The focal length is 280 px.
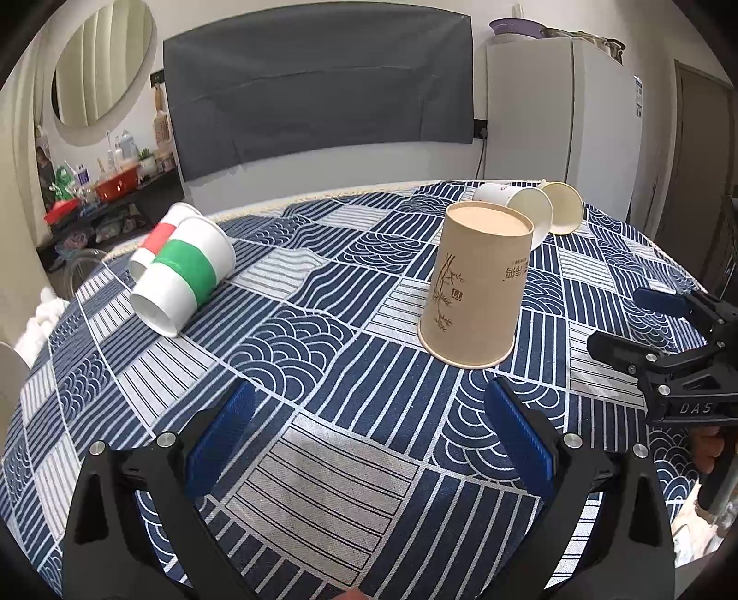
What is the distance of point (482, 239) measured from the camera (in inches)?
5.04

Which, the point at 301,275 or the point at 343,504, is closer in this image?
the point at 343,504

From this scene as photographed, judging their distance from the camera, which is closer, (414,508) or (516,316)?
(414,508)

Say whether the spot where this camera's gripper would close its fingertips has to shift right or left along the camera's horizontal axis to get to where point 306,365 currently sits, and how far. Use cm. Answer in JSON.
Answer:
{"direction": "left", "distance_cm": 3.9}

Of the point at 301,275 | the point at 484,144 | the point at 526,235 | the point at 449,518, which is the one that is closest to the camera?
the point at 449,518

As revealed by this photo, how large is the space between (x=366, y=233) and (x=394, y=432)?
0.239m

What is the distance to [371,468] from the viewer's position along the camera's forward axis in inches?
4.79

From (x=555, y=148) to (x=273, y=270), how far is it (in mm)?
927

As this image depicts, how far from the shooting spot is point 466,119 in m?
0.941

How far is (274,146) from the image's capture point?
863 millimetres

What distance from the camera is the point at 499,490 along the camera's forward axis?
10.5 centimetres

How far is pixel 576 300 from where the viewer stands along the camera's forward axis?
0.213m

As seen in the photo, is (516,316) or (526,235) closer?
(526,235)

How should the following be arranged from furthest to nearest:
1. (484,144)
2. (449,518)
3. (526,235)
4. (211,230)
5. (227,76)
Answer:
(484,144)
(227,76)
(211,230)
(526,235)
(449,518)

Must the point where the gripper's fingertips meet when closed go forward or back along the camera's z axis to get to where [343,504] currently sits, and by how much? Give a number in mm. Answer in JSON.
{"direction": "back", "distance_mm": 24}

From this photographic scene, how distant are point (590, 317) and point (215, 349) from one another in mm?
309

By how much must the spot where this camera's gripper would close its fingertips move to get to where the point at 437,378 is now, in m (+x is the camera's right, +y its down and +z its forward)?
(0.042, 0.012, 0.033)

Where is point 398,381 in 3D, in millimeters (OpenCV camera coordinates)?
(18, 49, 164)

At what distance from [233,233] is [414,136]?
88.1 cm

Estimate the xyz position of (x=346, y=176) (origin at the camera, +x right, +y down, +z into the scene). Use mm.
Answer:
(-81, -465, 1000)

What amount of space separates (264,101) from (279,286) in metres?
0.880

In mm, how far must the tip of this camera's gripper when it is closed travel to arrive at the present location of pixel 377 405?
32

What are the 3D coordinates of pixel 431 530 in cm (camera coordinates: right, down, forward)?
(2.8, 10.3, 9.4)

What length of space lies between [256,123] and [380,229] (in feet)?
2.650

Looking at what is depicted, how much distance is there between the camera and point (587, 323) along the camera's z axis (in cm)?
18.9

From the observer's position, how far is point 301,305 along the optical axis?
0.735 ft

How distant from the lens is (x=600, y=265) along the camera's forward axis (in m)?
0.261
